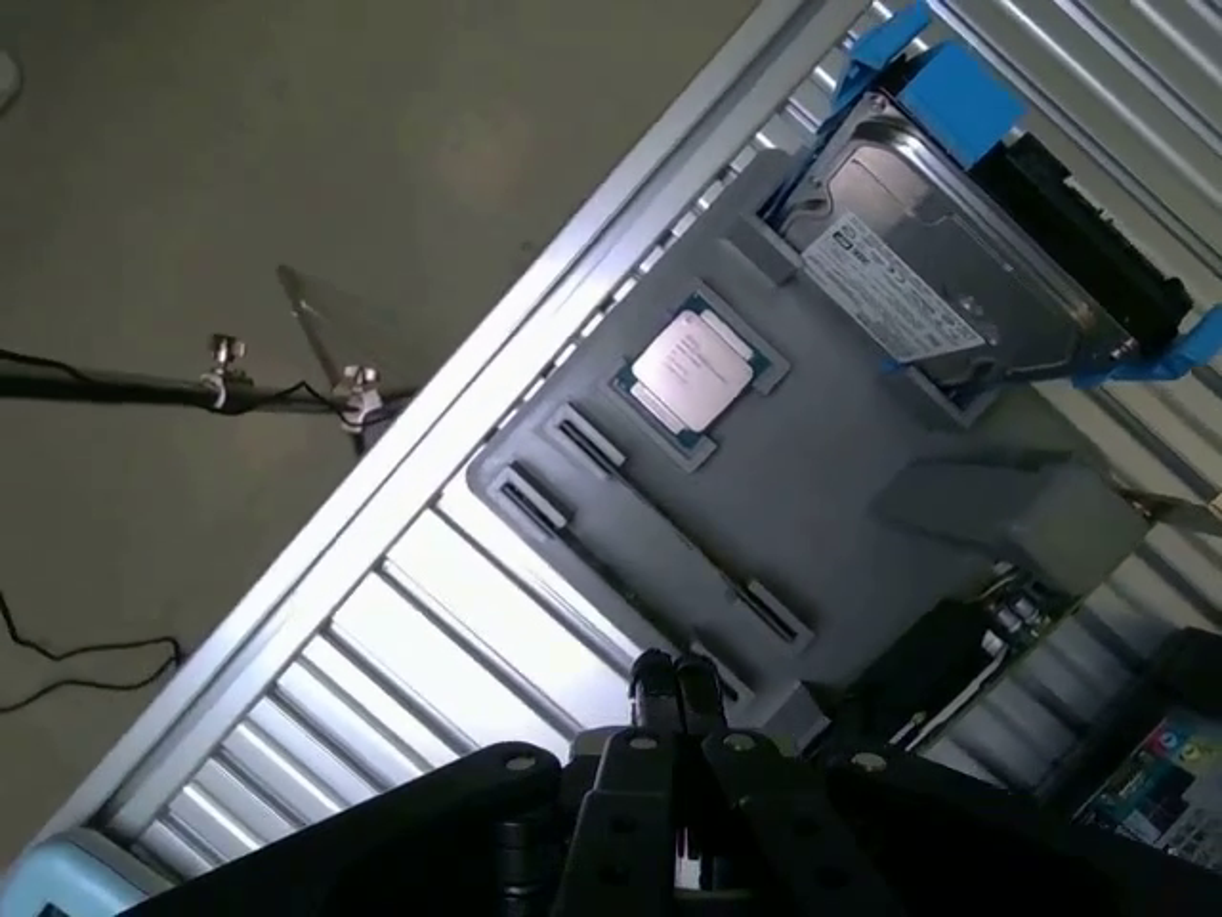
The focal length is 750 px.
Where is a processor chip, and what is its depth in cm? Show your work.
Position in the image: (694, 371)
Edges: (653, 415), (730, 330)
Apparent size = √((730 - 653)² + (415 - 330)²) = 115 px
True size ≈ 4.9 cm
Distance = focal length × true size / apparent size = 750 × 4.9 / 115 = 32.0 cm
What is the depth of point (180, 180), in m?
1.211
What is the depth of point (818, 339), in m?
0.334
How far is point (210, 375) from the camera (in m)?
0.521
